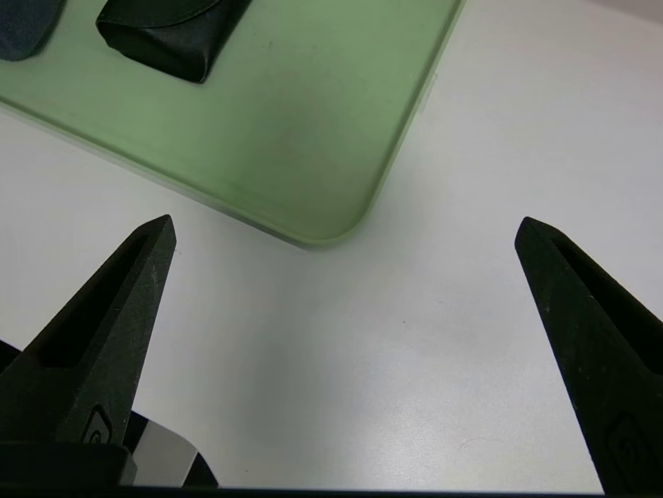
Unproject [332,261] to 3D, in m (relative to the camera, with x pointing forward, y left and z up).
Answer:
(0.287, 0.000, -0.008)

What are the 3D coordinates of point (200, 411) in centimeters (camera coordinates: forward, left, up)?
(27.7, 8.3, -10.2)

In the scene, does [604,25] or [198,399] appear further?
[604,25]

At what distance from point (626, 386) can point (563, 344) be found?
20 millimetres

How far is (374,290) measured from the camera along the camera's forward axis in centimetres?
28.5

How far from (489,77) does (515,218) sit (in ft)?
0.311

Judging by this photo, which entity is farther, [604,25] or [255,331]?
[604,25]

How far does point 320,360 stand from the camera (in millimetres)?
280

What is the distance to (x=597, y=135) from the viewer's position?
29.5 centimetres

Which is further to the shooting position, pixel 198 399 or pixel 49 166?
pixel 49 166

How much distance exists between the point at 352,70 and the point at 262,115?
68 mm

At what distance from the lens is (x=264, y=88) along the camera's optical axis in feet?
0.984

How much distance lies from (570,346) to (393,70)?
250 mm

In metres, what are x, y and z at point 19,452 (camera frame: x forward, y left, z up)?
(0.058, 0.042, -0.028)

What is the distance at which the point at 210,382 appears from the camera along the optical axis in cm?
27.9

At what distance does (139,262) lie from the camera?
0.335 ft

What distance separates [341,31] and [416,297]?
18.4 cm

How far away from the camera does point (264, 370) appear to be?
0.279m

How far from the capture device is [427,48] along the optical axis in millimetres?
302

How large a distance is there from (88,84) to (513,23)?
293mm

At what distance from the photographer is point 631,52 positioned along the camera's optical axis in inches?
11.87
